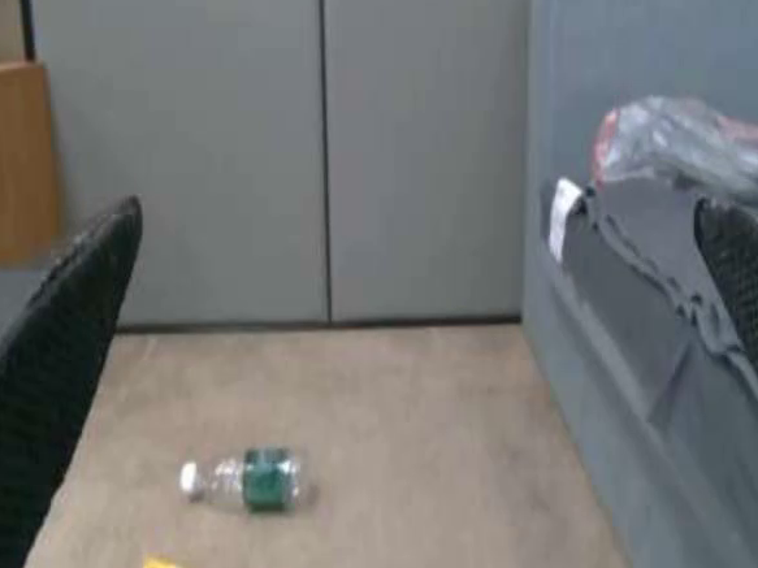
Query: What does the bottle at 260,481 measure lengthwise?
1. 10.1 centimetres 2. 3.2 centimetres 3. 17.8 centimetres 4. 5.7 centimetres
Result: 3.
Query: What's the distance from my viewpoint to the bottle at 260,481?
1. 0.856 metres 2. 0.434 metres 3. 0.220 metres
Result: 1.
